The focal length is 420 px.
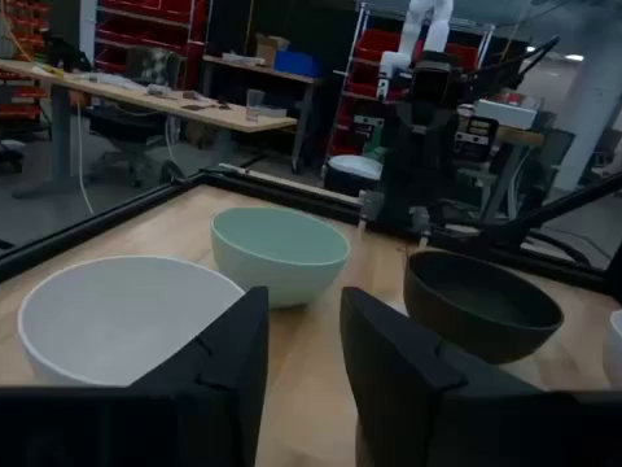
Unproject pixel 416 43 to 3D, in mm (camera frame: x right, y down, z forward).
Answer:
(609, -1111, 2521)

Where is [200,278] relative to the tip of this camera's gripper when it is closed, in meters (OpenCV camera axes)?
(-0.090, 0.016, 0.223)

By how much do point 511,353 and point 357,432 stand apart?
16.9cm

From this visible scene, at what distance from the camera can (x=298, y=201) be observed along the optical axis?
0.787m

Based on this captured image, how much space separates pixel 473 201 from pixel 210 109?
1.821m

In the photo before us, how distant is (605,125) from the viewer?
15.626 feet

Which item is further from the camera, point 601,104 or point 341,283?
point 601,104

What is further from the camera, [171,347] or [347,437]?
[171,347]

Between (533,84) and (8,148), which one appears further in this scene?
(533,84)

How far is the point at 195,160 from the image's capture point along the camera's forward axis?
3.651 metres

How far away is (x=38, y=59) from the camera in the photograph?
285.0 cm

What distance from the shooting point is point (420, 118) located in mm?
573

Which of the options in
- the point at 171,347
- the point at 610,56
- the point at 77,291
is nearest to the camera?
the point at 77,291

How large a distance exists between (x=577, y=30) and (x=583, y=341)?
5.203 meters

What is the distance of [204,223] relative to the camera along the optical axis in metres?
0.612

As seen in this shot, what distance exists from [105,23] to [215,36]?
115.0 centimetres

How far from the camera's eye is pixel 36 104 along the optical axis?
3.477 m

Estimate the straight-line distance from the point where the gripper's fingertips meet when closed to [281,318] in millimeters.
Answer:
328

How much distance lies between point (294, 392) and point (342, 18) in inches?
182.07

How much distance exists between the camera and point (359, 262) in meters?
0.612

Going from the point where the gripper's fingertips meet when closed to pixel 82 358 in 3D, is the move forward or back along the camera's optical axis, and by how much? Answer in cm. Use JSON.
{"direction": "forward", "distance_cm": 18.6}

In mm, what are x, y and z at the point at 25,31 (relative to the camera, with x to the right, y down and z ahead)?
(-2097, -1481, 2889)

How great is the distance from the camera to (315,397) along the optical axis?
0.338m

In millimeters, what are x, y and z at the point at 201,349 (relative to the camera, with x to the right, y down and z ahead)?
(-19, 20, 70)

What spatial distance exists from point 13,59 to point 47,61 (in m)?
0.305

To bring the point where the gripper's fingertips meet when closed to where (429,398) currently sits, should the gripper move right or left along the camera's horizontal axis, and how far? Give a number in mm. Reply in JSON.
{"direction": "right", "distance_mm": 17}

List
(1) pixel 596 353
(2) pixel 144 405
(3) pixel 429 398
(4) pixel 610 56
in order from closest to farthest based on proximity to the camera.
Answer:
(2) pixel 144 405 < (3) pixel 429 398 < (1) pixel 596 353 < (4) pixel 610 56
